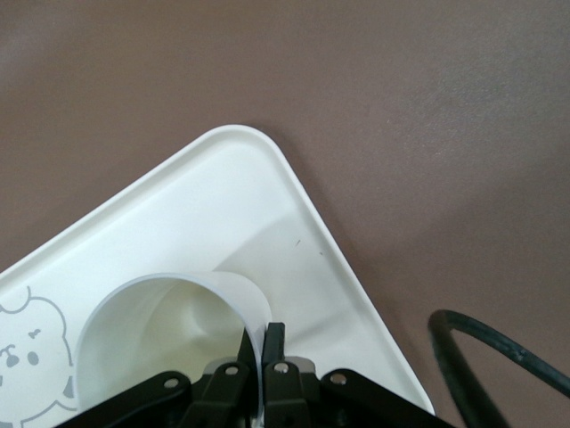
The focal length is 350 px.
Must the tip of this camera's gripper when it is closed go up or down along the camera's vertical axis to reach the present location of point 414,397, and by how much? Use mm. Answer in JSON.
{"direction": "down", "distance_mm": 43}

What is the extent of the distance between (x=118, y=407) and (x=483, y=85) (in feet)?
0.716

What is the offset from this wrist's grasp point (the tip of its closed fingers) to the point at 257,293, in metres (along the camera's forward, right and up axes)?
(0.035, -0.006, 0.015)

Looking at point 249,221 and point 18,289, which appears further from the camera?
point 18,289

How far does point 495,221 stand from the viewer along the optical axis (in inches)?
7.37

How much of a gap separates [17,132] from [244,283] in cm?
19.0

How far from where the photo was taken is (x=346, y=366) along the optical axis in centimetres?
19.8

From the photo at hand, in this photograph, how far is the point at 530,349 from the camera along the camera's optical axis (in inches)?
7.34

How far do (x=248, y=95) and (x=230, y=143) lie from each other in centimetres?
3.1

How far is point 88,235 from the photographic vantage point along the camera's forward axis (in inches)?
8.73

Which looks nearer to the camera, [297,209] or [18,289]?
[297,209]

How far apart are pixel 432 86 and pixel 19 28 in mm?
269

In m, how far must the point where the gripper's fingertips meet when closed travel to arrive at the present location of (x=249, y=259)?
0.055

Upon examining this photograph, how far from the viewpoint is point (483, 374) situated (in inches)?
7.50

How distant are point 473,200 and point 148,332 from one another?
0.189 metres

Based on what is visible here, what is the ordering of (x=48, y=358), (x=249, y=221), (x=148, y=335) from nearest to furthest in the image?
(x=148, y=335) → (x=249, y=221) → (x=48, y=358)

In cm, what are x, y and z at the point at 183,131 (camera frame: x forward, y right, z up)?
(21.5, -6.4, 5.2)

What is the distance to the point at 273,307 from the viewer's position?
20.5 cm

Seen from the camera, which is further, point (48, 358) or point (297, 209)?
point (48, 358)

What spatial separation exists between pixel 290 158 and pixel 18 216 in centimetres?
19.3

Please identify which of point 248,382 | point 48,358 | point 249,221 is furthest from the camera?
point 48,358

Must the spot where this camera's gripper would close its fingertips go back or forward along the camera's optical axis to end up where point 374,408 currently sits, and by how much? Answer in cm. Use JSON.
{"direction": "back", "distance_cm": 6.9}

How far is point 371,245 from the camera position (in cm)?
19.9

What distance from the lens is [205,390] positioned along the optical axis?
0.107m

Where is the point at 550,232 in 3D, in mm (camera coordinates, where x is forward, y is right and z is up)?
(183, 141, -9)

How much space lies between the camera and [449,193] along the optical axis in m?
0.191

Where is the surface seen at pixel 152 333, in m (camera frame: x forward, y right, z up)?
(0.183, -0.072, -0.063)
